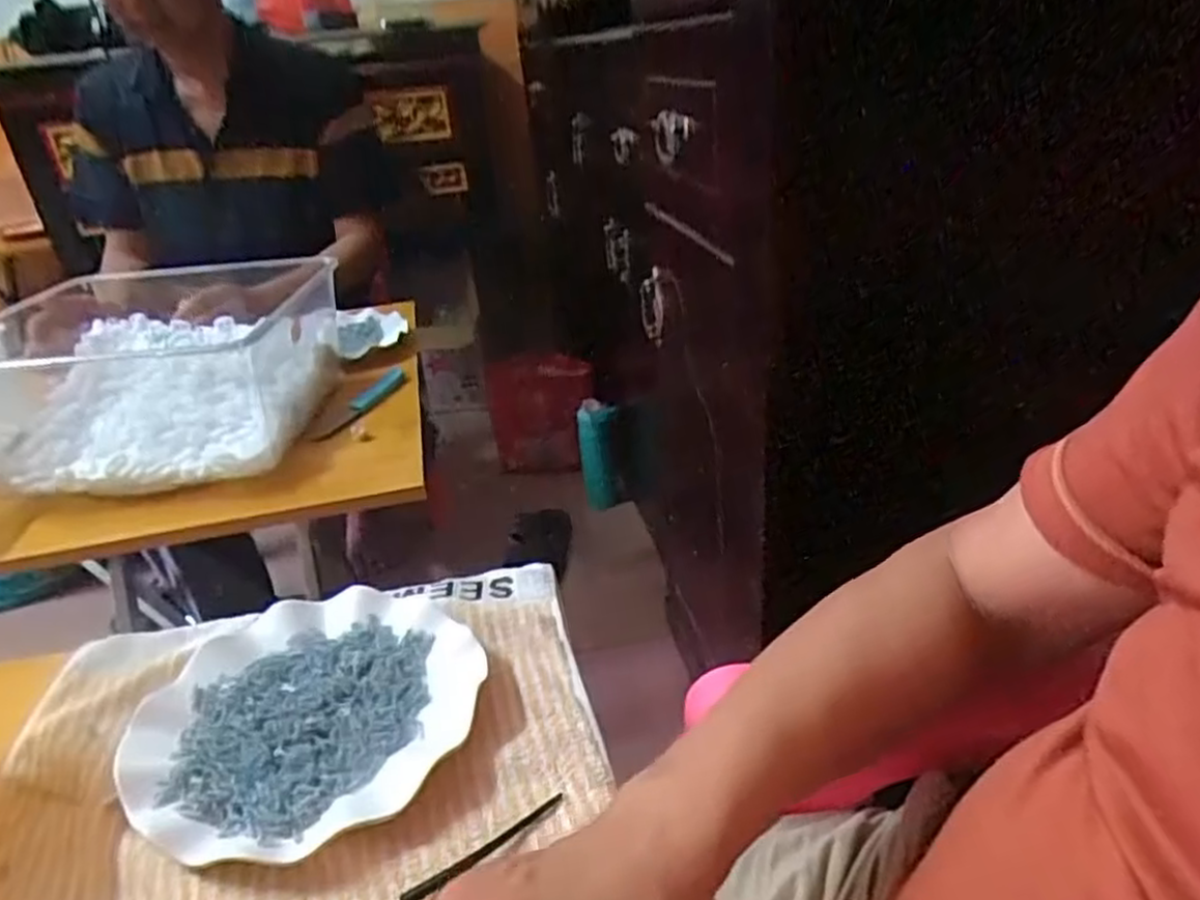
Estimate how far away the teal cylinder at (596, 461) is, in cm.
145.4
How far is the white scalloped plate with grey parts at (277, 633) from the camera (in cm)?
42.9
